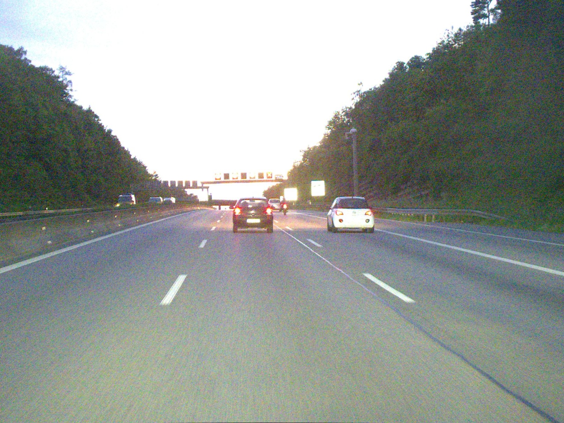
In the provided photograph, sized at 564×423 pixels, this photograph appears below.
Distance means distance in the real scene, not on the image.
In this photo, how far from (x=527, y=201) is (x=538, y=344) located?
5384 cm

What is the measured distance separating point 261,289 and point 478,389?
9.89m

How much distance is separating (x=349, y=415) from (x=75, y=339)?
5.02 m

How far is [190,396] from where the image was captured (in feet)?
29.9

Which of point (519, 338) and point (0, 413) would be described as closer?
point (0, 413)

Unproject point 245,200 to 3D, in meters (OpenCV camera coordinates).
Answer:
(-1.42, -0.42, 47.28)

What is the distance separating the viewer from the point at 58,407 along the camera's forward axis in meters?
8.63

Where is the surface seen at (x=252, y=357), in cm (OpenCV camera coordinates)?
(-27, 135, 1123)

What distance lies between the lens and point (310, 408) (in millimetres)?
8496

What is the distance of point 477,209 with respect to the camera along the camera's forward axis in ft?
224

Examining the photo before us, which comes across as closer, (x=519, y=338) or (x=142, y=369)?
(x=142, y=369)

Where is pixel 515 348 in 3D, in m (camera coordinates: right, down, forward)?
(2.32, 1.35, 12.03)

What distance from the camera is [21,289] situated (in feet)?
61.7

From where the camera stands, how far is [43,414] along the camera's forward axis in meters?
8.23

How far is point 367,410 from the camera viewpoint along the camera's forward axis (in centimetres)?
845

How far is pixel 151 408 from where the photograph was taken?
855cm

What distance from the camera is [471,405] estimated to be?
28.8 feet

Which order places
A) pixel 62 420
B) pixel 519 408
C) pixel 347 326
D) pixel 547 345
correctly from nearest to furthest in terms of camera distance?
pixel 62 420
pixel 519 408
pixel 547 345
pixel 347 326

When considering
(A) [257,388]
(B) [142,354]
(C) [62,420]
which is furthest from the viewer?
(B) [142,354]

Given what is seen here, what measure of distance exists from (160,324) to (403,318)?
304 cm

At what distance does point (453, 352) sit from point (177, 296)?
22.0ft

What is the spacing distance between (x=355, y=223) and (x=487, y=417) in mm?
38731
